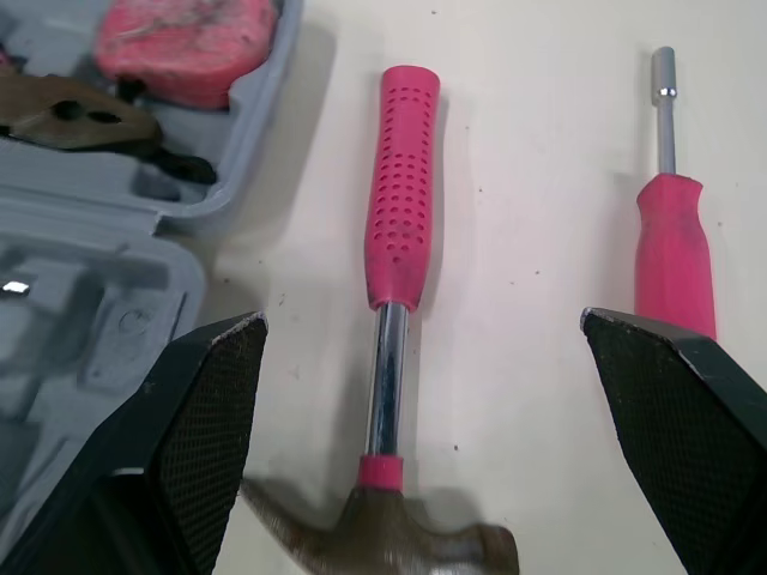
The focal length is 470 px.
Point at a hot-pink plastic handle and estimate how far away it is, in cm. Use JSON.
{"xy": [398, 236], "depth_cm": 14.3}
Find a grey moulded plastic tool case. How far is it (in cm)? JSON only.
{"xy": [115, 290], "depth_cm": 12.7}
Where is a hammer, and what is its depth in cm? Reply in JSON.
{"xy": [376, 539], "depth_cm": 11.0}
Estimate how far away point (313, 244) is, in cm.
15.1
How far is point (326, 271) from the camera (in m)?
0.148
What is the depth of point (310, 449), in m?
0.127
